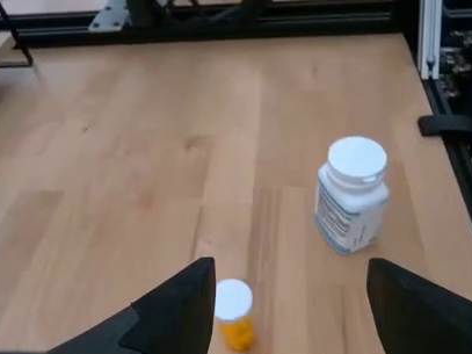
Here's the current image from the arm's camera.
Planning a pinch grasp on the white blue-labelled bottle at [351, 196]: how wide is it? 5.1 centimeters
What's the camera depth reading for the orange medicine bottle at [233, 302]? 21.6 centimeters
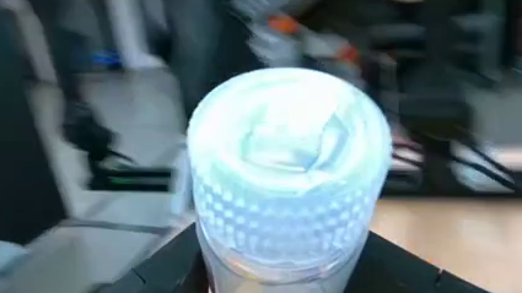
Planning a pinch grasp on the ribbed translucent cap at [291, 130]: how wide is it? 2.8 centimeters
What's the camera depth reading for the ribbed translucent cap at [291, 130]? 6.0 centimeters
